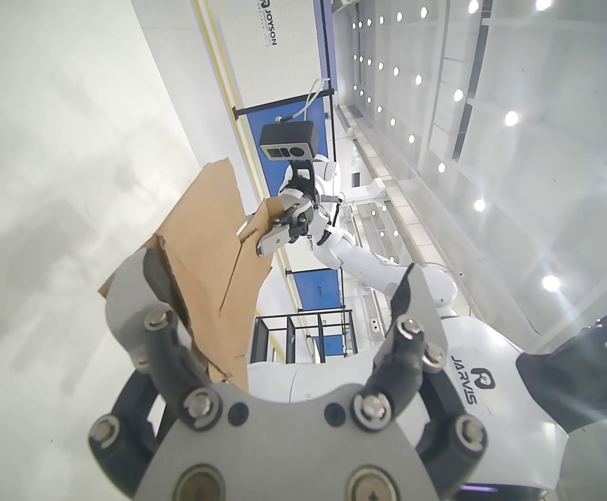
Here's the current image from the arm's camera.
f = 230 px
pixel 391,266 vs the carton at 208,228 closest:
carton at 208,228
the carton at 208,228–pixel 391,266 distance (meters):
0.513
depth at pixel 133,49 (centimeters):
37.3
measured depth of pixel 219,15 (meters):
2.101
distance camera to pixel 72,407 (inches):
9.1
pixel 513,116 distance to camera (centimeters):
297.6
